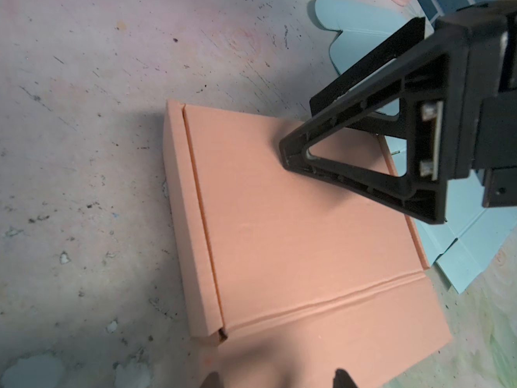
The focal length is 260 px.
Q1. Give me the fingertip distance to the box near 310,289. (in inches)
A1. 2.0 inches.

